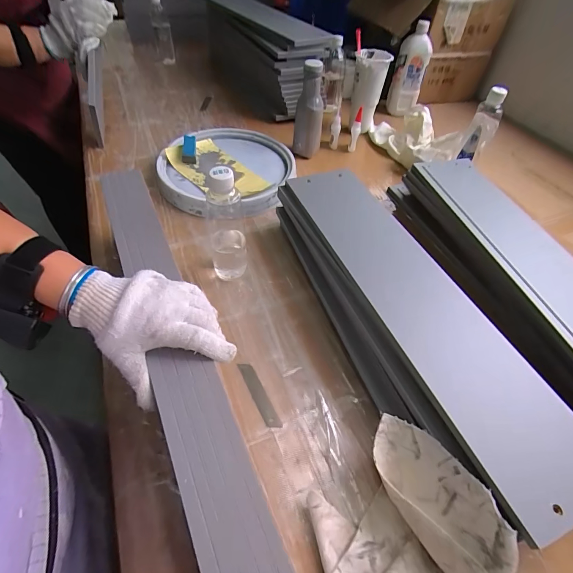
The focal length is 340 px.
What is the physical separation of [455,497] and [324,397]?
17.9 centimetres

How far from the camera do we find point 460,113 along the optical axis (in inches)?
44.30

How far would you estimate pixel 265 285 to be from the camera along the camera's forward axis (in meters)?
0.581

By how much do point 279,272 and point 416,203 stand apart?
1.193ft

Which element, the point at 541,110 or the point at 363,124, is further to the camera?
the point at 541,110

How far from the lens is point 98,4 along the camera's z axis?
801 millimetres

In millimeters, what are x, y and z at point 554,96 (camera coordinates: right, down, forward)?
(790, -559, 1001)

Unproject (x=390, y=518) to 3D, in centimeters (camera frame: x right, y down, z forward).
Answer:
(11.5, 25.5, 37.3)

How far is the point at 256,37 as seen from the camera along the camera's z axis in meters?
0.899

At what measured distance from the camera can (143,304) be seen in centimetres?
33.3

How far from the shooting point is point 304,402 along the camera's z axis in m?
0.453

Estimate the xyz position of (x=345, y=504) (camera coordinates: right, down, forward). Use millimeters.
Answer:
(66, 244, 380)

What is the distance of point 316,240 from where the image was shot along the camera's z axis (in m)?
0.544

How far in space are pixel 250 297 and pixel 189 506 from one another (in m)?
0.337

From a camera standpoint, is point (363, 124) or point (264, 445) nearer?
point (264, 445)

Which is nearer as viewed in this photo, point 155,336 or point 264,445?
point 155,336

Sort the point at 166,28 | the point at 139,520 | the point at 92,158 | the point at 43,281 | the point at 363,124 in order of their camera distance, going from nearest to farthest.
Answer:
1. the point at 43,281
2. the point at 139,520
3. the point at 92,158
4. the point at 363,124
5. the point at 166,28

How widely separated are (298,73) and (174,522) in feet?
3.212

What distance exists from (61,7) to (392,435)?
1.074m

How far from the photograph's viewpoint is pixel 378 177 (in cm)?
89.1

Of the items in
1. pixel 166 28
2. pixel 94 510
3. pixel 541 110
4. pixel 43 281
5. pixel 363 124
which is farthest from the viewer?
pixel 166 28

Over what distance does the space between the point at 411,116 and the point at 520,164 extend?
35.7cm

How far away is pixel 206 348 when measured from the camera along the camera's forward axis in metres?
0.333
